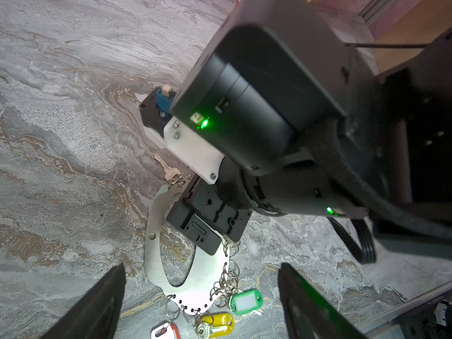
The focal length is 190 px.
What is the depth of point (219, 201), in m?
0.189
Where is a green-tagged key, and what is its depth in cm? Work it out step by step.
Position in the image: (247, 302)
Edges: (230, 307), (262, 296)
Size in pixels = sqrt((262 - 230)^2 + (307 - 296)^2) = 34 px
True size ≈ 4.9 cm
Depth = focal length * true size / size in pixels = 190 * 4.9 / 34 = 27.4 cm
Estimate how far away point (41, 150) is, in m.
0.261
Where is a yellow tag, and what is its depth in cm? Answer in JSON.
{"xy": [224, 319], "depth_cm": 25.4}
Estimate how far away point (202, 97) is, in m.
0.084
